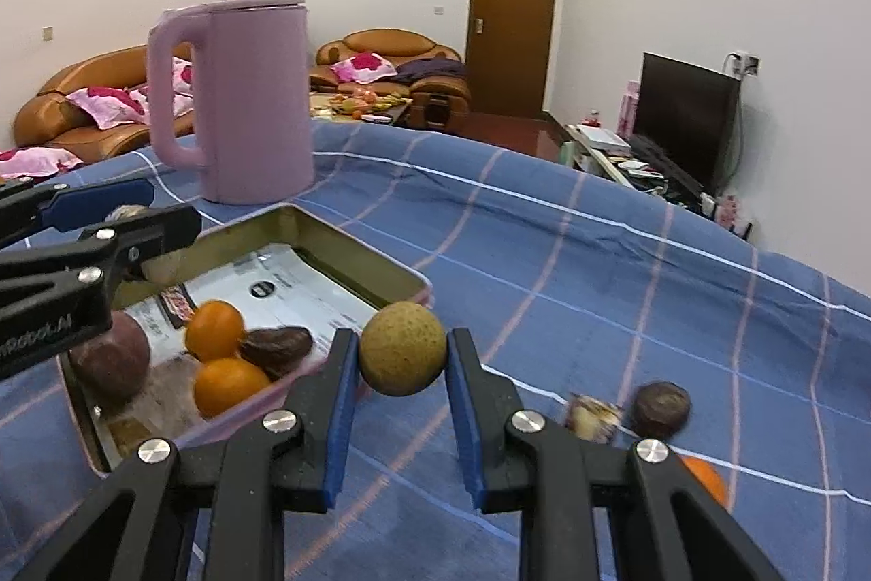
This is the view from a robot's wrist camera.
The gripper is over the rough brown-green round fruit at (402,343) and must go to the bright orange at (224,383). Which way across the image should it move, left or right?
Left
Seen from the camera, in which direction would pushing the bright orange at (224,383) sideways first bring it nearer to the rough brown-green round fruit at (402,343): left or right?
Right
